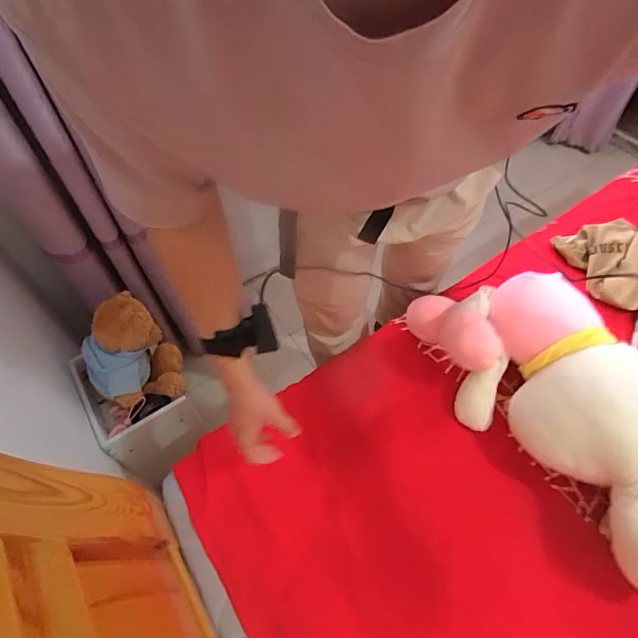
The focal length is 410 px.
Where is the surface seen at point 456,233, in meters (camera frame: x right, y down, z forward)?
(0.266, -0.165, 0.796)

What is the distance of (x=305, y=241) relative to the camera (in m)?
0.676

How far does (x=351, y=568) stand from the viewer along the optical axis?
67.4 centimetres

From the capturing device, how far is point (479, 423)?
785 mm

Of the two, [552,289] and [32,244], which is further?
[32,244]

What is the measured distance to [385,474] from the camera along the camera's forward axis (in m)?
0.775

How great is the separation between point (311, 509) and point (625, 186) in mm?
1334

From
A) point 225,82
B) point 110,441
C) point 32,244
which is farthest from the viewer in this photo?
point 32,244

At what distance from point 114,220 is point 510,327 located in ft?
2.998

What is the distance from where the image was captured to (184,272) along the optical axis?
509mm

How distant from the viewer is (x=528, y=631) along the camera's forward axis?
0.634 meters

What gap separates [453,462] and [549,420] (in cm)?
19.3

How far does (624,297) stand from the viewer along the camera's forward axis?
97.0cm

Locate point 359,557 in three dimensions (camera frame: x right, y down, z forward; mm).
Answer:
(68, 399, 686)

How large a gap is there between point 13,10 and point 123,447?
913 millimetres

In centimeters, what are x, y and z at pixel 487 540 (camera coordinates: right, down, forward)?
(29.3, 38.5, 71.5)

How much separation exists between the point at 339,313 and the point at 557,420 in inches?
17.34

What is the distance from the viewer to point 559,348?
75.0 cm

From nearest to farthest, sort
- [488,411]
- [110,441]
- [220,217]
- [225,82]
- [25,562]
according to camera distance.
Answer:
[225,82] < [25,562] < [220,217] < [488,411] < [110,441]

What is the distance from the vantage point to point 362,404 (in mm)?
864

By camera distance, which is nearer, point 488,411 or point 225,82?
point 225,82

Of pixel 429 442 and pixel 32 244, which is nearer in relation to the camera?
pixel 429 442

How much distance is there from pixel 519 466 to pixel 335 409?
1.214ft
